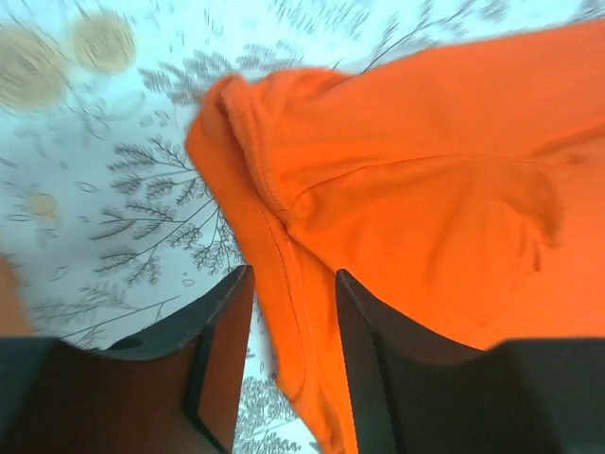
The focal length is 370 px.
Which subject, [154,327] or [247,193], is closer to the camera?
[154,327]

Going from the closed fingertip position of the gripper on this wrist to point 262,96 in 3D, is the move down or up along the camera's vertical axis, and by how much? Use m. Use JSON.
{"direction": "up", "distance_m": 0.084}

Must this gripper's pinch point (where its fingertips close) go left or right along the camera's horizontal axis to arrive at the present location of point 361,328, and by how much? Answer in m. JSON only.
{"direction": "right", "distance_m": 0.017}

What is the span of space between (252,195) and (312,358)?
120mm

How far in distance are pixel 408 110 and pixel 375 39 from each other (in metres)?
0.046

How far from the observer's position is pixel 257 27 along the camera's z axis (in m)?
0.197

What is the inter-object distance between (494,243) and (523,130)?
0.083 metres

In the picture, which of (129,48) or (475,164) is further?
(475,164)

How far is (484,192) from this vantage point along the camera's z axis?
10.16 inches

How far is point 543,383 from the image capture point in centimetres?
3.0

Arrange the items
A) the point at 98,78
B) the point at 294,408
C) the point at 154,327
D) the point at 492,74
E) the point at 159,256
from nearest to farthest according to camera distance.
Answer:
the point at 154,327
the point at 98,78
the point at 159,256
the point at 492,74
the point at 294,408

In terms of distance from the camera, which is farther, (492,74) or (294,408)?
(294,408)

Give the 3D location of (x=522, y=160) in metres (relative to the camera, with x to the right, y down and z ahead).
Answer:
(0.161, -0.050, 0.261)

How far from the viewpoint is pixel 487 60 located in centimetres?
23.3

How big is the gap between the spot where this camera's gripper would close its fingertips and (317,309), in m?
0.103

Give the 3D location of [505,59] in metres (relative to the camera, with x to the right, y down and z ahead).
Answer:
(0.136, -0.111, 0.237)

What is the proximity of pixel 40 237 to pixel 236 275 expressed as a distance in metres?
0.132

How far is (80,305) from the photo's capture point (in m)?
0.210

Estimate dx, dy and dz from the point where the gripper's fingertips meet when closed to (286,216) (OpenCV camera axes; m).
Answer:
(-0.003, -0.026, 0.069)

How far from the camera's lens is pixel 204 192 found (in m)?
0.212

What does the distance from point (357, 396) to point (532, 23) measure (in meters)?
0.271

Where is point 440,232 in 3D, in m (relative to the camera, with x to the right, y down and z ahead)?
(0.100, 0.001, 0.256)

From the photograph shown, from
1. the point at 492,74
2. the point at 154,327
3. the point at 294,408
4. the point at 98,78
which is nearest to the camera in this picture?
the point at 154,327

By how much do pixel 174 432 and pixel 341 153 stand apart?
0.600ft

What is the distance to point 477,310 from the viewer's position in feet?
0.938

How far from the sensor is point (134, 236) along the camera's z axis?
208mm

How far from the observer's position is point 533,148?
26.2 cm
